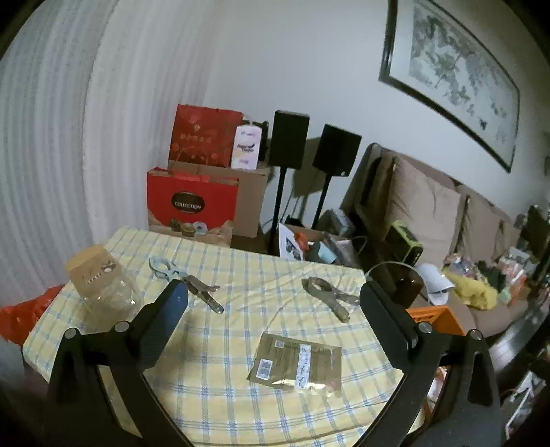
The distance between the lens and pixel (365, 303) is 10 cm.
The direct distance between pixel (400, 195) and pixel (325, 339) works out to 82 cm.
Pixel (165, 219) appears at a camera distance of 65 cm.
Going straight from pixel (404, 108) to pixel (240, 174) covers 101 cm.
The range from the camera to pixel (398, 344) is 6 cm.
The z-distance from the camera to pixel (240, 174) is 70 cm.
